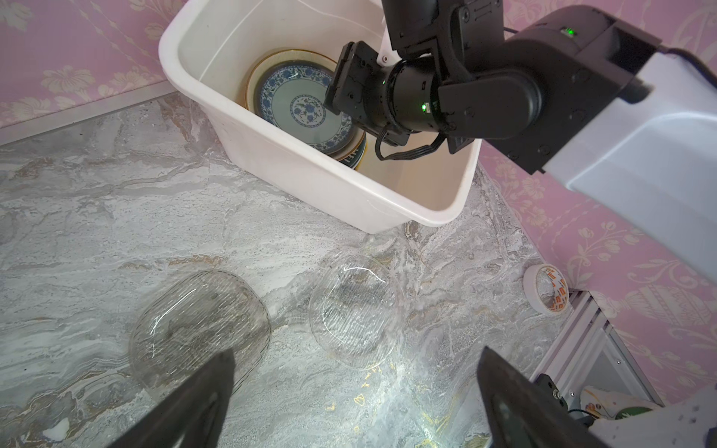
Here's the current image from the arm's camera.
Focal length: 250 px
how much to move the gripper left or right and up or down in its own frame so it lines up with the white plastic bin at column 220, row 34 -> left by 5.7 in, up by 5.3 in
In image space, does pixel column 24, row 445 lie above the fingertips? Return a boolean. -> false
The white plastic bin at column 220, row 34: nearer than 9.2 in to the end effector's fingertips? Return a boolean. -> false
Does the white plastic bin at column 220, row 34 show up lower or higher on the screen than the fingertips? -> higher
